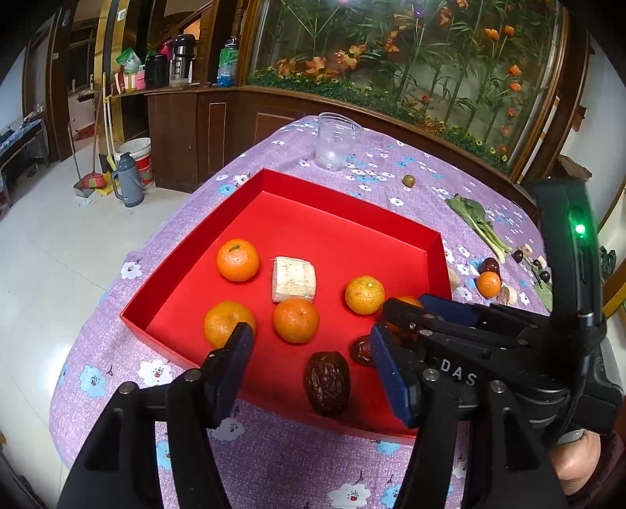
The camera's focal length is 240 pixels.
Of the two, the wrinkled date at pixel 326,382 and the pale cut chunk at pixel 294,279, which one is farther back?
the pale cut chunk

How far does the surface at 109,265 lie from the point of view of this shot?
approx. 95.6 centimetres

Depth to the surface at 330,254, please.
approx. 24.5 centimetres

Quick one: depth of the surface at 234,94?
approx. 108.3 centimetres

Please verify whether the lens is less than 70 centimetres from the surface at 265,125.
no

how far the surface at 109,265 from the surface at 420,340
approx. 143.0 centimetres

